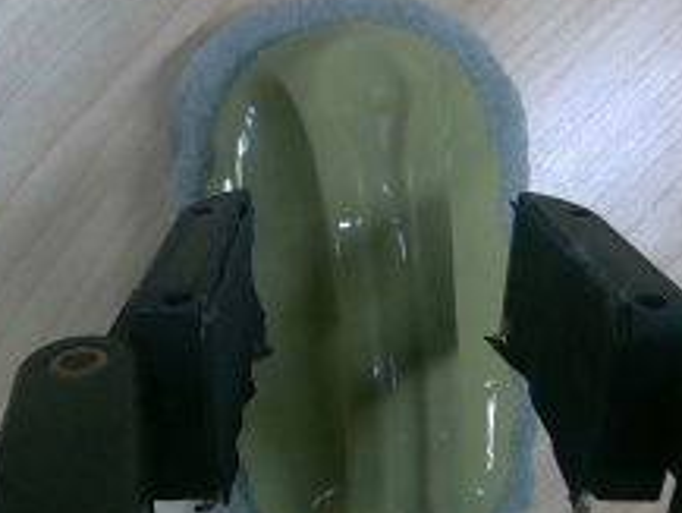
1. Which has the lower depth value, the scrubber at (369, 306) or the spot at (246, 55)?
the scrubber at (369, 306)
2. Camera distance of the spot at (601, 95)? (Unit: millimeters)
about 174 millimeters
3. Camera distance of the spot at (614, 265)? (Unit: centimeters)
about 8 centimeters
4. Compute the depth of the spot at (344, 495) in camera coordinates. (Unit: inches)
about 5 inches
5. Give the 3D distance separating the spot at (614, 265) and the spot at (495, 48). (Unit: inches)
about 4 inches
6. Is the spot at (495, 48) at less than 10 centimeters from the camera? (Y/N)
N
